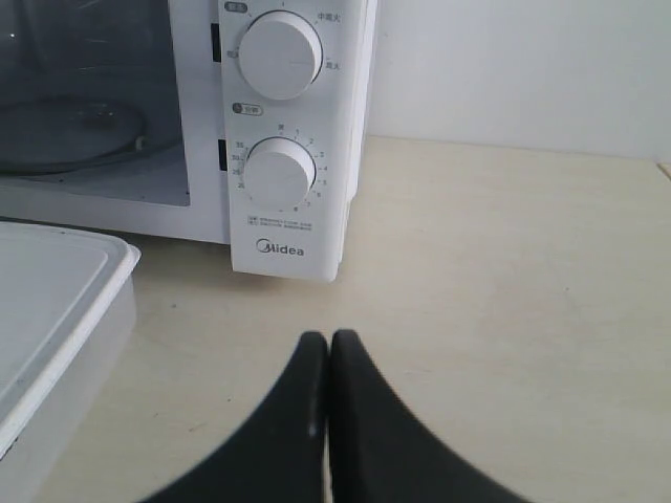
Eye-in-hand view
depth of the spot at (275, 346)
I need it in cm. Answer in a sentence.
The spot at (275, 346) has a depth from the camera of 36 cm.

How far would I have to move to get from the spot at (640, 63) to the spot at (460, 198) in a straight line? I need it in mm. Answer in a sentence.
The direct distance between the spot at (640, 63) and the spot at (460, 198) works out to 263 mm.

